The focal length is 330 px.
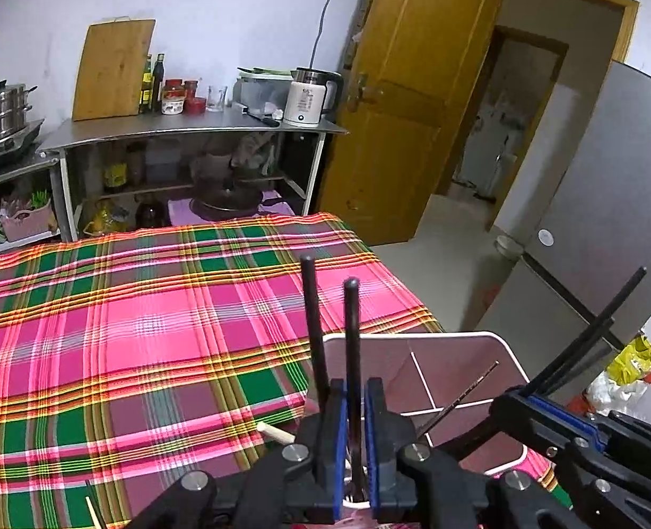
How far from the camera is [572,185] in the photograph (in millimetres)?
769

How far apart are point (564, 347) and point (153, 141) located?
1.744 meters

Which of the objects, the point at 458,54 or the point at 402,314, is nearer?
the point at 402,314

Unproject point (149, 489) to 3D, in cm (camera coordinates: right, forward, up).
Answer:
(-14.9, 18.8, -17.3)

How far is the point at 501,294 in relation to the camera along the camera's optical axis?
104.9cm

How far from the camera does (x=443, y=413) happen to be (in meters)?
0.178

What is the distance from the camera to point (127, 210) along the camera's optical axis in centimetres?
131.8

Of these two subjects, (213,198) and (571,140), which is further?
(571,140)

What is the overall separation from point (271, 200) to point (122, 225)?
0.718 meters

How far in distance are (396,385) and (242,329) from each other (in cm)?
19.6

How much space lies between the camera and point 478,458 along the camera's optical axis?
0.203m

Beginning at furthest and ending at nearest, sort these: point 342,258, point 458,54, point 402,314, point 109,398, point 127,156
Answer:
1. point 458,54
2. point 127,156
3. point 342,258
4. point 402,314
5. point 109,398

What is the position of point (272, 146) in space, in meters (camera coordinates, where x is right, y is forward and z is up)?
(-0.254, 1.473, 0.562)

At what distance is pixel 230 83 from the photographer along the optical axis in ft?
4.305

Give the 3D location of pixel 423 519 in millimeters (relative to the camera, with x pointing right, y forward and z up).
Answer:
(21, 54, -57)

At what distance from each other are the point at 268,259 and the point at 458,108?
5.540ft

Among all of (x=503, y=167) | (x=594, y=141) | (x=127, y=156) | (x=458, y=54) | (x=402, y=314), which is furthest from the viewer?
(x=503, y=167)

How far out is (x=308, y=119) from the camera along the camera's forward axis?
1.172 metres

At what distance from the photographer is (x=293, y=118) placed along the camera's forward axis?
3.823 feet

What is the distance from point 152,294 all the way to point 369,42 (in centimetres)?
131.8

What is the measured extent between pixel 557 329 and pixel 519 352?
0.588 feet

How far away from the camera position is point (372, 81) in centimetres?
128.0
